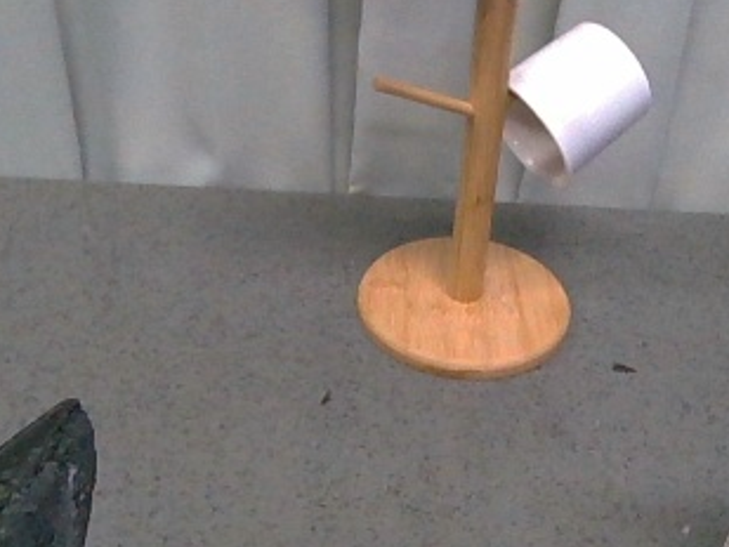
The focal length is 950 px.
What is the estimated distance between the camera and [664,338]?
0.57 metres

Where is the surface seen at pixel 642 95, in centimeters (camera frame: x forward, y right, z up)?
(50.7, 15.1, 9.7)

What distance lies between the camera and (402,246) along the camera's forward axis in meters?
0.62

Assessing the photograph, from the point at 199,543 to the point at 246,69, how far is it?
0.34 m

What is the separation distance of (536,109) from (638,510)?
0.680 feet

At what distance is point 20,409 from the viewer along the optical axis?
0.49m

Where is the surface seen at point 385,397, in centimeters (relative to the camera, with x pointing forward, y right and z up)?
(51.3, 1.2, -6.7)

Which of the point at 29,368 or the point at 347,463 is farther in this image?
the point at 29,368

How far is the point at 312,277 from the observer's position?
23.77 inches

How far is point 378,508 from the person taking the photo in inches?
17.72

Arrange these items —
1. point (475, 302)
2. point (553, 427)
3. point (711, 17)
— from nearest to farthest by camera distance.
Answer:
point (553, 427) < point (475, 302) < point (711, 17)

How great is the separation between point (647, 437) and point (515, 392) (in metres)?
0.07

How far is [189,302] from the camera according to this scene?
57.5 centimetres

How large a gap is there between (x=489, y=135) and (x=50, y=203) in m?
0.33

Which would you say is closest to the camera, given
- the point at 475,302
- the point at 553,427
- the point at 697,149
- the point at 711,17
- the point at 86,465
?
the point at 86,465

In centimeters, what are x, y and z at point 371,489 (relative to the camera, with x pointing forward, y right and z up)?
(46.0, 0.4, -10.5)

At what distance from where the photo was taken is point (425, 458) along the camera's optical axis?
478mm

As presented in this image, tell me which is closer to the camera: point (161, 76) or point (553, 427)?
point (553, 427)

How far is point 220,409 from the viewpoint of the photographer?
500 millimetres

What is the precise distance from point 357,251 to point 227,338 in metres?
0.12

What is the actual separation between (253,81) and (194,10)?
0.197ft

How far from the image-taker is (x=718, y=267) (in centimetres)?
63.3

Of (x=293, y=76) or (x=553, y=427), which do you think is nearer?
(x=553, y=427)
